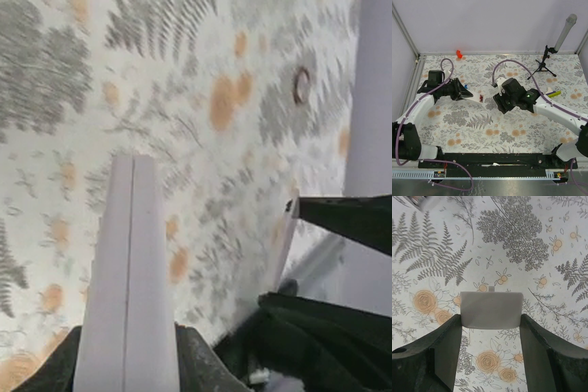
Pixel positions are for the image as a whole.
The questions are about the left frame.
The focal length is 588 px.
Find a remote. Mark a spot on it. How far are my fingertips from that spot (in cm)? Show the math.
Where the fingertips would meet: at (138, 339), depth ≈ 14.9 cm
Remote: at (125, 286), depth ≈ 11.3 cm
Ahead = object depth - fingertip depth = 11.3 - 14.9 = -3.6 cm
Right of the fingertips ≈ -0.2 cm
Down from the fingertips ≈ -1.5 cm
Total distance = sqrt(ahead^2 + right^2 + down^2) = sqrt((-3.6)^2 + (-0.2)^2 + (-1.5)^2) = 3.9 cm
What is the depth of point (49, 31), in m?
0.320
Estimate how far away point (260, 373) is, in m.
0.681
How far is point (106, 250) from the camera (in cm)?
12.8
